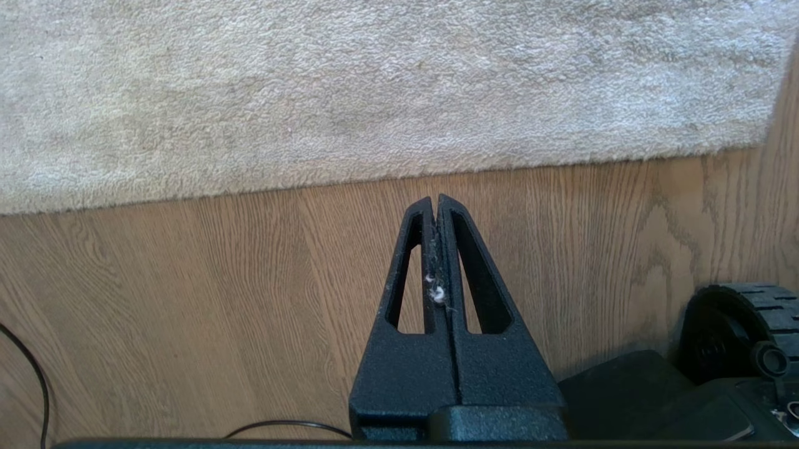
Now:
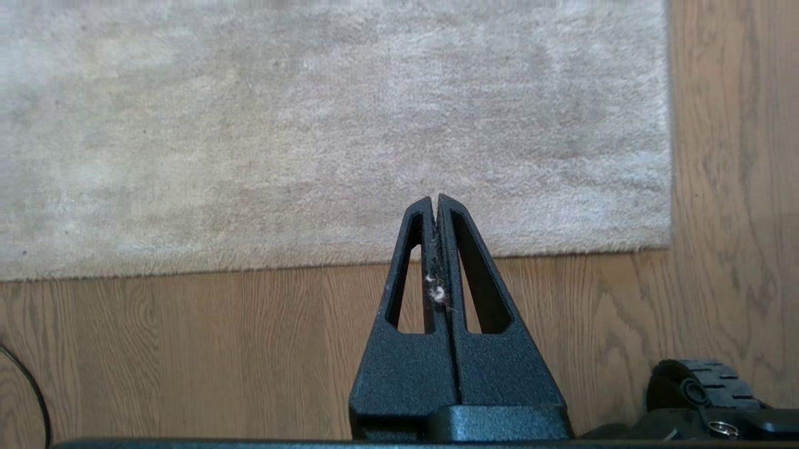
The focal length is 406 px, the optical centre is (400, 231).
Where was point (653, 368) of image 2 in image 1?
[698, 288]
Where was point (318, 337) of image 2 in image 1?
[303, 268]
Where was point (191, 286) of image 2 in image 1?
[138, 218]
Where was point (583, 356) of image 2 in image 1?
[617, 277]
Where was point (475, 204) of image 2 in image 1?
[496, 97]
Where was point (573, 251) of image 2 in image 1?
[627, 158]
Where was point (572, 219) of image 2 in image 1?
[633, 114]
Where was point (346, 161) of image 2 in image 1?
[308, 39]
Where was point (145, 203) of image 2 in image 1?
[40, 117]
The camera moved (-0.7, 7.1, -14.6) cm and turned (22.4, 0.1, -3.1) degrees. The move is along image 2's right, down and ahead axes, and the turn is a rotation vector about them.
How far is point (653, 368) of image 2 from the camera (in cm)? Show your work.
Same point in image 1: (698, 288)
Lens distortion: small
Corrected for the turn = (698, 288) rotated by (-22.4, -0.1, 3.1) degrees = (735, 489)
Parallax in y = 489 - 368 = 121 px
Pixels from centre = 489 - 231 = 258 px
Depth = (focal length · move down - pixels from centre · move ahead) / parallax = (406 · 7.1 - 258 · (-14.6)) / 121 = (2882.6 - (-3766.8)) / 121 = 6649.4 / 121 = 55.0 cm
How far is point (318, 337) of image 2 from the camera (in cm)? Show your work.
Same point in image 1: (303, 268)
Lens distortion: small
Corrected for the turn = (303, 268) rotated by (-22.4, -0.1, 3.1) degrees = (284, 437)
Parallax in y = 437 - 337 = 100 px
Pixels from centre = 437 - 231 = 206 px
Depth = (focal length · move down - pixels from centre · move ahead) / parallax = (406 · 7.1 - 206 · (-14.6)) / 100 = (2882.6 - (-3007.6)) / 100 = 5890.2 / 100 = 58.9 cm
